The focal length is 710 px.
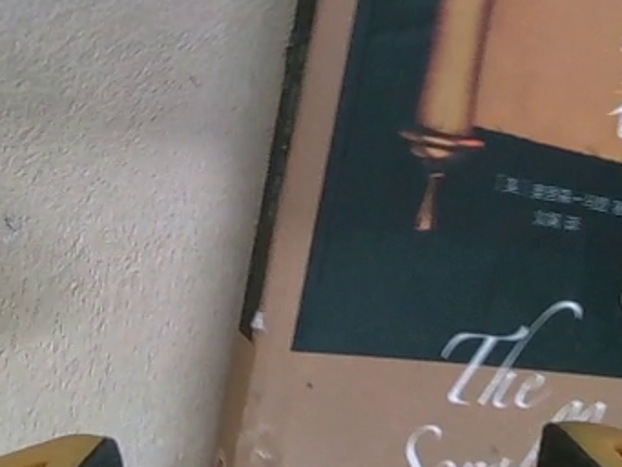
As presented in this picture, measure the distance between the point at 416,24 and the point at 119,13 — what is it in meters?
0.050

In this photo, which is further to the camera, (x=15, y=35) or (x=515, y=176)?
(x=515, y=176)

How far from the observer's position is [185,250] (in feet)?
0.403

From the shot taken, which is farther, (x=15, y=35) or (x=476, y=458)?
(x=476, y=458)

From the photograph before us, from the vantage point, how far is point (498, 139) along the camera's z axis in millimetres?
130

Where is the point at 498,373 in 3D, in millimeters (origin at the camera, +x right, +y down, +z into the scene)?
(36, 26, 136)

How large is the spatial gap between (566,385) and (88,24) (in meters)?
0.111

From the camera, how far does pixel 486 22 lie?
12.6cm

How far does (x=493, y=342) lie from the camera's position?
13.5 centimetres

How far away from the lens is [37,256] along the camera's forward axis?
0.370 ft

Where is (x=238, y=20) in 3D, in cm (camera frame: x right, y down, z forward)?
(-1.3, -3.7, 12.1)

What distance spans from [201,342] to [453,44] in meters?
0.069

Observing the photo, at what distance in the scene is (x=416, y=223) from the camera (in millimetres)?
126

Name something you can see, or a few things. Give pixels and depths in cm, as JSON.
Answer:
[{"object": "book", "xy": [562, 130], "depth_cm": 13.5}]

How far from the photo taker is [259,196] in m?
0.127

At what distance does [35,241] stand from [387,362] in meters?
0.062

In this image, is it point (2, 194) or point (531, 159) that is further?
point (531, 159)

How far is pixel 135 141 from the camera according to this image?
0.117 meters
